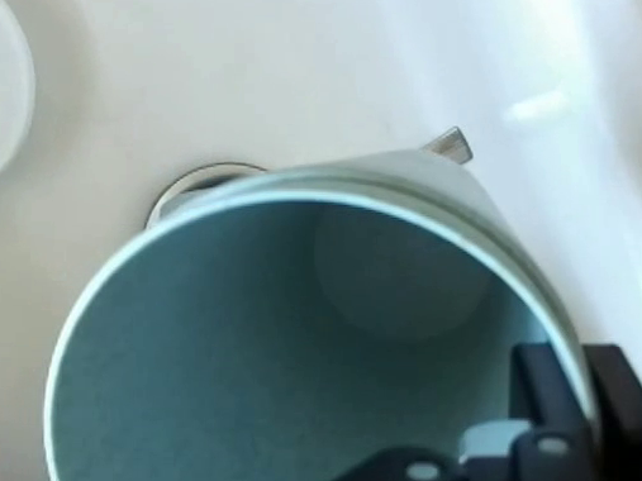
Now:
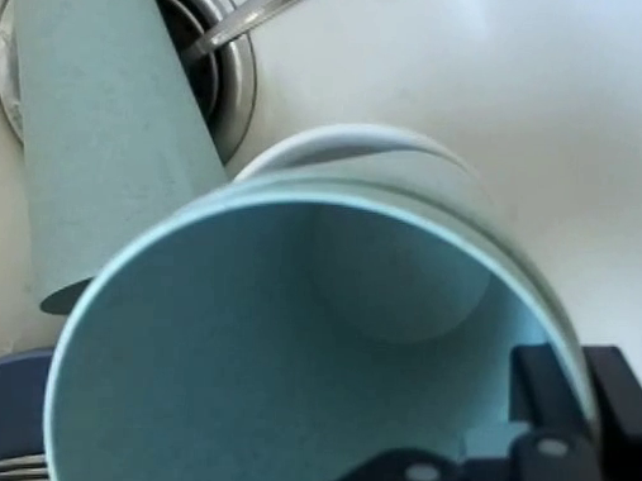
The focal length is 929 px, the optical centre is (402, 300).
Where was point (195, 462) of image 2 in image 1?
moved
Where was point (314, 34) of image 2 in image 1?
hidden
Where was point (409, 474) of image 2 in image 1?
on the gripper
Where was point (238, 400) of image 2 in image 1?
moved
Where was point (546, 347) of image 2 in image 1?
on the gripper
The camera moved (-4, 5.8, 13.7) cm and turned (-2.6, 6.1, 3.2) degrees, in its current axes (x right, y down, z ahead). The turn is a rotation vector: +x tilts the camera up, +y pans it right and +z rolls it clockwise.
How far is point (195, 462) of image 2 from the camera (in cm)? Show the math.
Match in image 1: it moved, so can't triangulate
Depth ≈ 19.3 cm
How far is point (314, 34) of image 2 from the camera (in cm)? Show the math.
Match in image 1: hidden, so can't triangulate
Depth ≈ 40.9 cm
